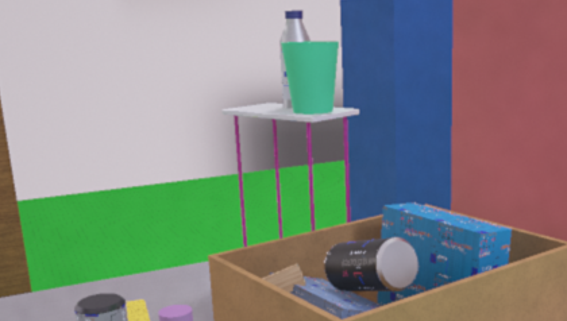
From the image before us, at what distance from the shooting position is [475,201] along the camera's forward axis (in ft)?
4.71

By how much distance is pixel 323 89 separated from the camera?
3.615ft

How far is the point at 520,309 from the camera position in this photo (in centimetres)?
87.6

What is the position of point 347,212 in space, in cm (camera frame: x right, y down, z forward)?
(10.8, 8.7, 118.7)

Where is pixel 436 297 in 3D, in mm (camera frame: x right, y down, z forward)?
(174, 156, 790)

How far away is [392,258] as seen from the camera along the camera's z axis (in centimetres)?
85.2

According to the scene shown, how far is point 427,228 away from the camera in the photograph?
3.128ft

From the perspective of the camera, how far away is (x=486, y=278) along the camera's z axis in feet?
2.73

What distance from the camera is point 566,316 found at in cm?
93.3

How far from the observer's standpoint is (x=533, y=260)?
0.88 metres

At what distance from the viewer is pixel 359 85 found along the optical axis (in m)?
2.64

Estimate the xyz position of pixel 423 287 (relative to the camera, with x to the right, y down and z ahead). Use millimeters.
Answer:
(193, 176, 964)
